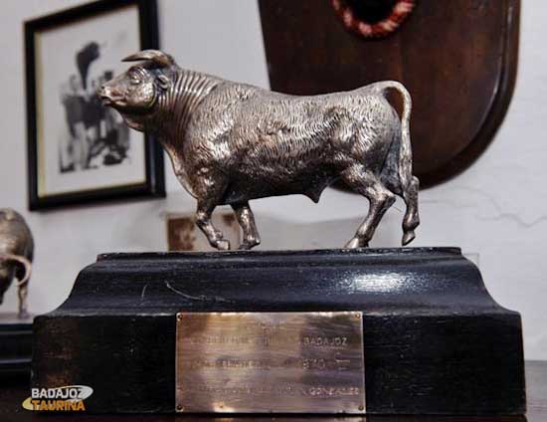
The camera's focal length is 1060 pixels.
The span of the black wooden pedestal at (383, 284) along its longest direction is 374 mm.
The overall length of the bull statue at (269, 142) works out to 271 mm.
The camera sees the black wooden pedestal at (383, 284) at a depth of 819 mm.
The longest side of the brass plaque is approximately 142 mm.
